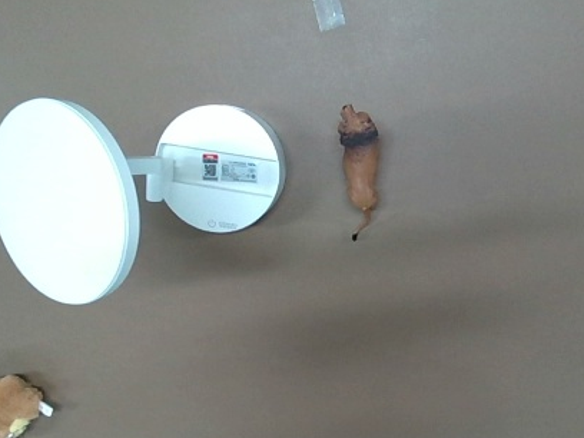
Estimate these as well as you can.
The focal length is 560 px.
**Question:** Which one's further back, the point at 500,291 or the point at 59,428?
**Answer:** The point at 59,428 sits farther back.

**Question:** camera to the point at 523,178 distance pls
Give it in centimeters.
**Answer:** Maybe 51.1 centimeters.

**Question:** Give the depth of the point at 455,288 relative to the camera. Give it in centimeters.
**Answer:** Its depth is about 53.8 centimeters.

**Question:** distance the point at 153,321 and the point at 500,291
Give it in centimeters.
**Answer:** Around 35.8 centimeters.

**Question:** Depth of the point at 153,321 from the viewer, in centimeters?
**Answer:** Approximately 59.2 centimeters.

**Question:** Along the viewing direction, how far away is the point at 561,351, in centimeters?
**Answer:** Depth: 53.3 centimeters.

